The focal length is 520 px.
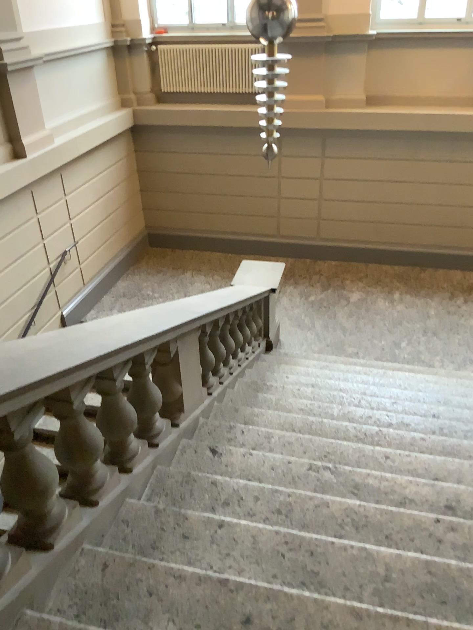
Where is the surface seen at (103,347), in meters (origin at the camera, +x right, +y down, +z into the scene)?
(-0.48, 0.14, 1.88)

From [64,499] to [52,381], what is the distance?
0.67m

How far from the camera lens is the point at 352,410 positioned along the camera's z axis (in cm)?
377

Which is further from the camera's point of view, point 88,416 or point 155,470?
point 155,470

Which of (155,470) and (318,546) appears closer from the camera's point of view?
(318,546)

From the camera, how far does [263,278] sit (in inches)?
175

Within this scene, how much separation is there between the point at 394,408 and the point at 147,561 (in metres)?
2.49

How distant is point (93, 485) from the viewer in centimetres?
213

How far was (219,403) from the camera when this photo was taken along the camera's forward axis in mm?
3678

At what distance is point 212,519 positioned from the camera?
7.26ft

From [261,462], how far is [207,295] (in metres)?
1.17

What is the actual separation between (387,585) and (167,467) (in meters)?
1.20

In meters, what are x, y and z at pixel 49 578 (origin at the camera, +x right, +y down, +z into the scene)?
(-0.61, 0.89, 1.72)

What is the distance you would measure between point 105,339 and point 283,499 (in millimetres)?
1164

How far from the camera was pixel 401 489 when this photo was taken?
8.52ft

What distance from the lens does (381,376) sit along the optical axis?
4.81m

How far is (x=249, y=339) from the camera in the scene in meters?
4.89

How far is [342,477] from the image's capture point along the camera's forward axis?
2.70 m

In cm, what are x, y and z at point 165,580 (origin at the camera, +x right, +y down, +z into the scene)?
(-24, 94, 180)

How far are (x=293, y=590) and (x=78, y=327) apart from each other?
122 cm
